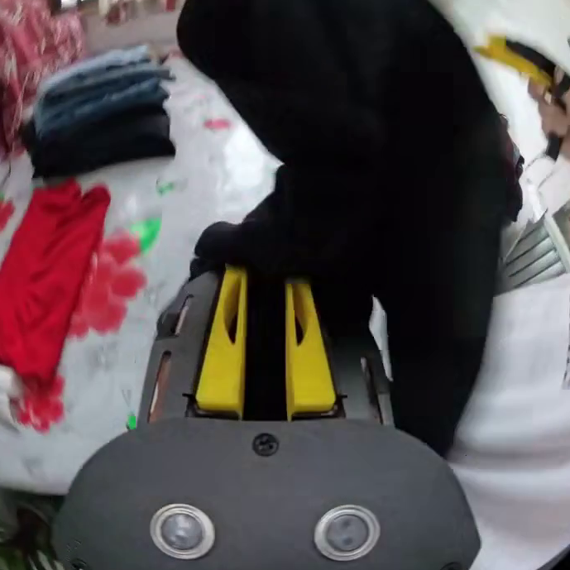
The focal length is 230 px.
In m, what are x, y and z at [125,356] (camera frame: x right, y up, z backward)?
(-0.213, -0.101, -0.260)

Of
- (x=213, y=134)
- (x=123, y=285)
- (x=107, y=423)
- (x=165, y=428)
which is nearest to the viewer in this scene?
(x=165, y=428)

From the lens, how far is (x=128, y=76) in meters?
0.294

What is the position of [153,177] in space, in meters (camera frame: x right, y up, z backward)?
(-0.269, 0.216, -0.393)

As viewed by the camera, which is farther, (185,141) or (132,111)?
(185,141)

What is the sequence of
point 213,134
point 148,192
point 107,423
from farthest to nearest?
point 213,134, point 148,192, point 107,423

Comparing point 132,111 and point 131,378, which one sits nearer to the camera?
point 131,378

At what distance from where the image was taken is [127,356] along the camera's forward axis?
261mm

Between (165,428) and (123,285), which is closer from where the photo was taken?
(165,428)

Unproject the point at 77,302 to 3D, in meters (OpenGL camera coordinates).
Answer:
(-0.314, -0.034, -0.265)

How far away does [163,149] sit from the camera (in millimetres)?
413

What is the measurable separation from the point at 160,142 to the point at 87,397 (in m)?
0.500

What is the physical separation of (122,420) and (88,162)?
1.652 ft

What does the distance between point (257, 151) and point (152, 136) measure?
248 mm

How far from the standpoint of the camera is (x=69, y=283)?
10.20 inches

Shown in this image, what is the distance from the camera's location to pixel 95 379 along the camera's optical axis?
0.769ft

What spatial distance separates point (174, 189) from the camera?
391 millimetres

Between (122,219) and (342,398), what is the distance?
0.434m

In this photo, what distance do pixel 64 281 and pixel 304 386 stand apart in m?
0.390

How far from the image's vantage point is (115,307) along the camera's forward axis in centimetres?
28.2

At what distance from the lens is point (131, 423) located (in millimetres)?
224

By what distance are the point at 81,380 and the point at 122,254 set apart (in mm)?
204

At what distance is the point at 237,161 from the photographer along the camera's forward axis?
462 millimetres
